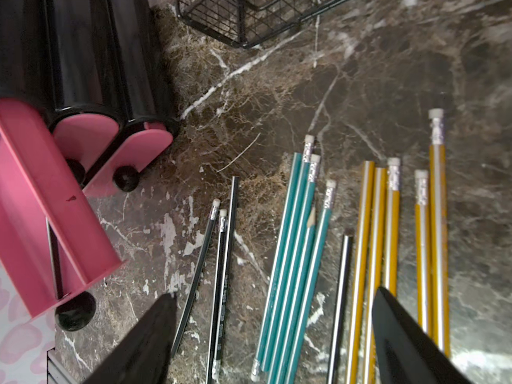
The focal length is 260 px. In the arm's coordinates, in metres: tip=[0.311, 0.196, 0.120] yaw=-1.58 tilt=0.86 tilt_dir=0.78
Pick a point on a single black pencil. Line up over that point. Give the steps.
Single black pencil: at (340, 290)
Where the gripper would land: (364, 256)
Offset right in the picture: about -0.019 m
Offset up in the picture: about -0.024 m
Picture right, in the arm's axes = (cos(yaw), sin(yaw)) = (cos(-1.58), sin(-1.58)) = (-0.009, -1.000)
Picture up, in the arm's axes = (-sin(yaw), cos(yaw)) = (1.000, -0.009)
Move = offset right * picture right + offset up * picture up = -0.019 * (-0.009, -1.000) + (-0.024) * (1.000, -0.009) = (-0.024, 0.019) m
Goal = tip + move = (0.311, 0.196) + (-0.024, 0.019) = (0.287, 0.215) m
Distance to move = sqrt((-0.024)^2 + 0.019^2) = 0.031 m
Lined up before moving (within 0.02 m)? 0.031 >= 0.02, so no
